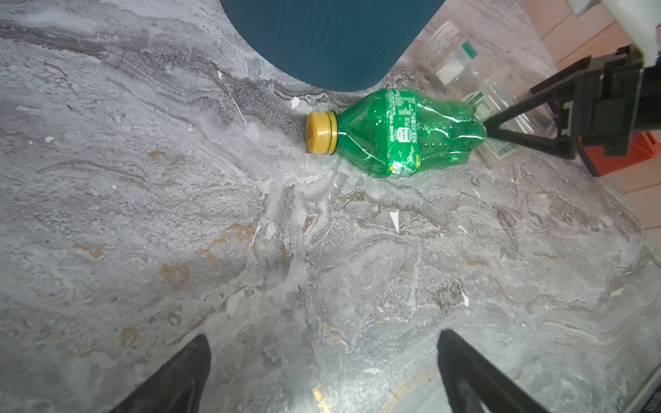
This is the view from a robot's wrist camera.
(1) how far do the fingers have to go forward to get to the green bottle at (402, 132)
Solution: About 0.134 metres.
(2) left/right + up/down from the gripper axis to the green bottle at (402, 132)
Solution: Right: 0.067 metres / up: 0.057 metres.
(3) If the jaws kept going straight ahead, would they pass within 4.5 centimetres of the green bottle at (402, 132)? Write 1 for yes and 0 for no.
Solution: 0
